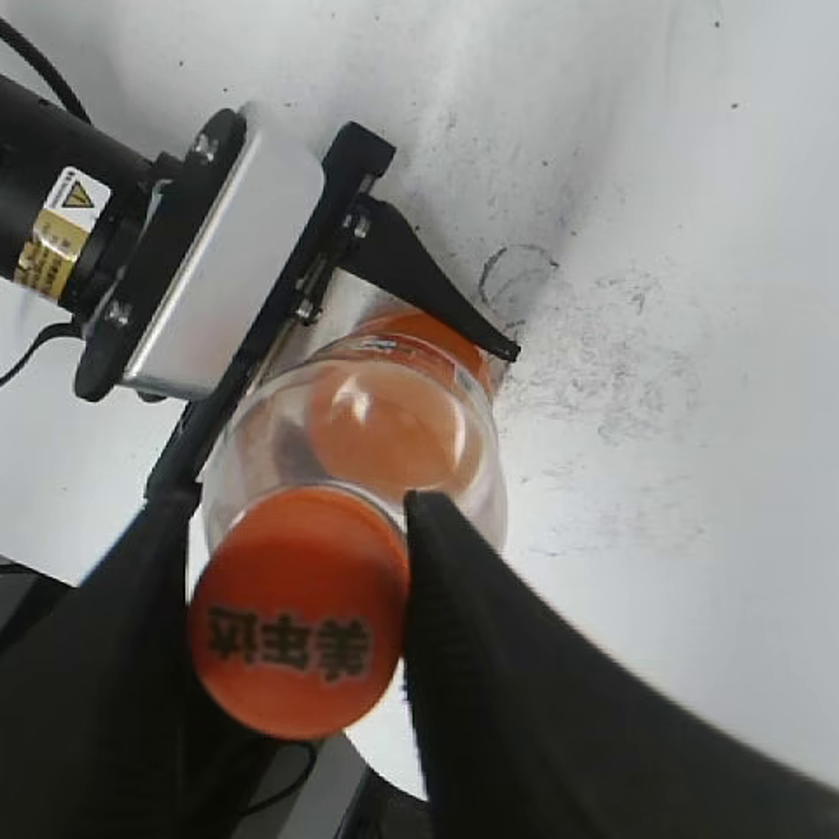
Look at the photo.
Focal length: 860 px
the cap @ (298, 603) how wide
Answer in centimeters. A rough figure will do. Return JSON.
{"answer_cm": 3}
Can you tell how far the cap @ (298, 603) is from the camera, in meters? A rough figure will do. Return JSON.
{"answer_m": 0.11}
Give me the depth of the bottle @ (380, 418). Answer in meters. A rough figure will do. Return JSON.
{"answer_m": 0.16}
